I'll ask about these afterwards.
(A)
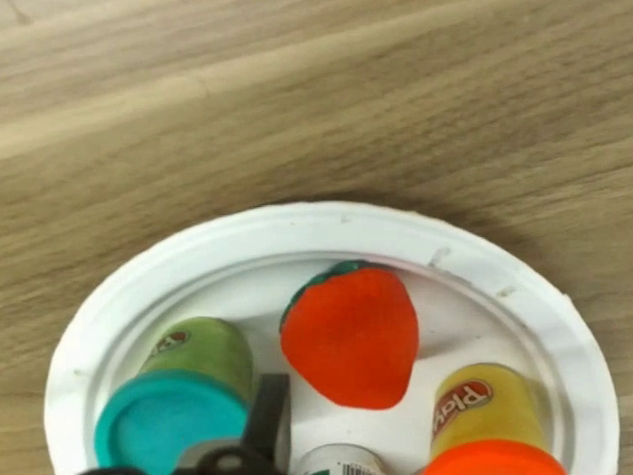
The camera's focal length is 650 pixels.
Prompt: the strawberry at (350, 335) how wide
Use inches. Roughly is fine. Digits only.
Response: 2

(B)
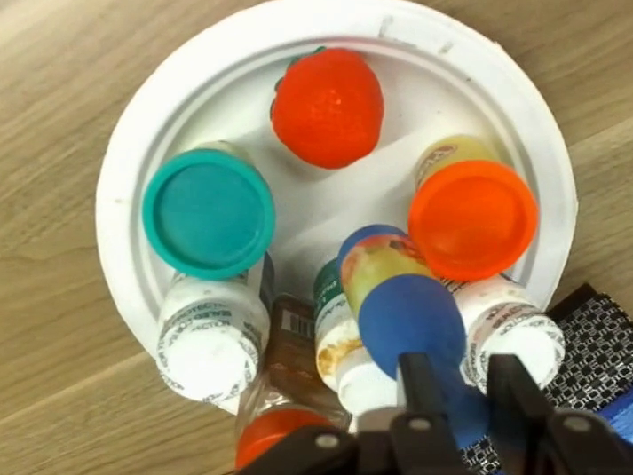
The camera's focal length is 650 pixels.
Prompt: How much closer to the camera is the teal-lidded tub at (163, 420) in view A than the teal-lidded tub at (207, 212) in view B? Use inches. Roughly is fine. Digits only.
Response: 2

